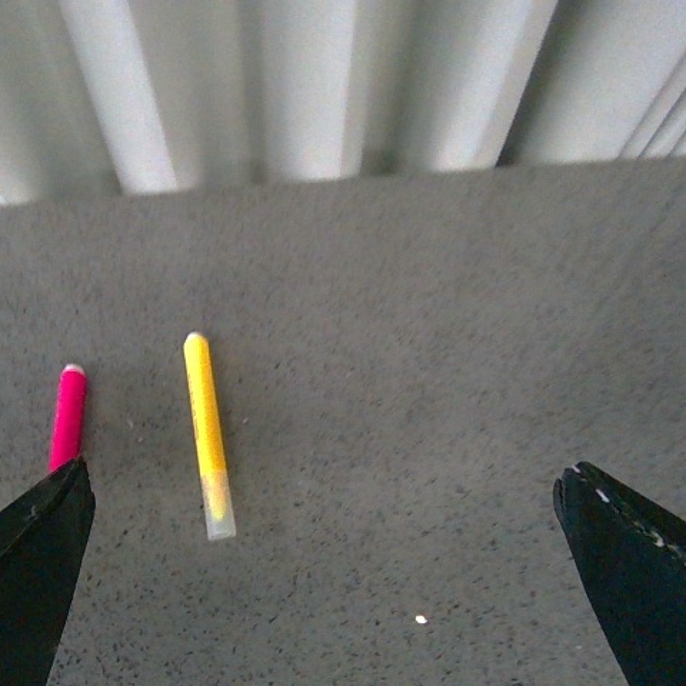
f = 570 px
Relative to the gripper, the pink pen located at 72,386 is on the left.
The forward offset of the pink pen located at 72,386 from the gripper's fingertips along the tool axis is 23 cm.
